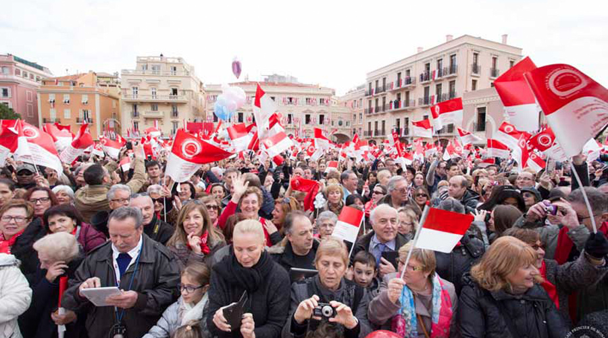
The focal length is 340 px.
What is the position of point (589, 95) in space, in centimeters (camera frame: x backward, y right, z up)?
(-263, 222, 57)

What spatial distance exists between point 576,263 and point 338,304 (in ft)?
5.84

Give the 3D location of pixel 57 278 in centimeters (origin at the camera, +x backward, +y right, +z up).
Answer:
(-294, -214, -95)

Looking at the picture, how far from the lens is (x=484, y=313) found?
238 centimetres

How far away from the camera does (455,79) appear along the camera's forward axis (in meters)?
34.2

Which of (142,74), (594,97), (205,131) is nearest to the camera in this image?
(594,97)

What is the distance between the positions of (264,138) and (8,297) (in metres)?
6.54

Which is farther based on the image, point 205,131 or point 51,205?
point 205,131

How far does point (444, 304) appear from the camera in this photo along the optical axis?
8.24 feet

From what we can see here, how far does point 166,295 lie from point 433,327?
84.7 inches

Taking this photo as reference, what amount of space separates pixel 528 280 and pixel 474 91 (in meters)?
32.7

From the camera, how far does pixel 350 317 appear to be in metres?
2.19

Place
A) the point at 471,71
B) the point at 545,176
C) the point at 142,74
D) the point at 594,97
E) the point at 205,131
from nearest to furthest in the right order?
1. the point at 594,97
2. the point at 545,176
3. the point at 205,131
4. the point at 471,71
5. the point at 142,74

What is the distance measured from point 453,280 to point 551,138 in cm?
668

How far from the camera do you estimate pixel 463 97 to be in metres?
32.4

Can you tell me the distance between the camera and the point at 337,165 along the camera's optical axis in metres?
10.4

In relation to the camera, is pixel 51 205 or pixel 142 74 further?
pixel 142 74

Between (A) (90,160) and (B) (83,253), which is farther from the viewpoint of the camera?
(A) (90,160)

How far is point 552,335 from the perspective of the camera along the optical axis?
2346mm

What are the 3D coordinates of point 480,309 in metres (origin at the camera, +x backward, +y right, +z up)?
(-2.39, 1.25, -0.99)

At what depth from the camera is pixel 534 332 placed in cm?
233

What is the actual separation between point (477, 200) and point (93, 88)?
2176 inches

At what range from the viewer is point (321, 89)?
5666cm
